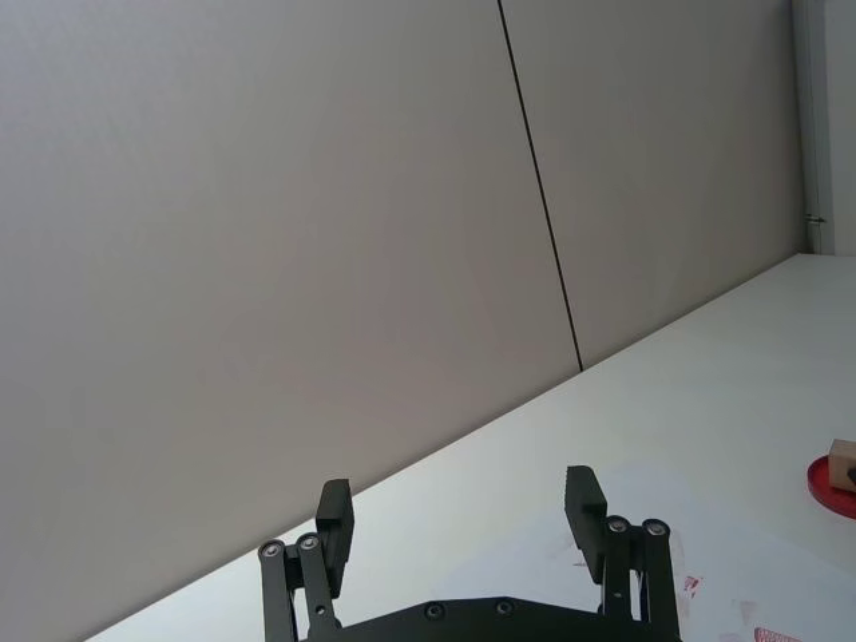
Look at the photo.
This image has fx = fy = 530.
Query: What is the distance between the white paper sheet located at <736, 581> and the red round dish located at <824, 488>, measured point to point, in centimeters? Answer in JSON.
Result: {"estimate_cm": 9.7}
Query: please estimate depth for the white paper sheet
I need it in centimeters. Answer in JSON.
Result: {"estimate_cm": 32.8}
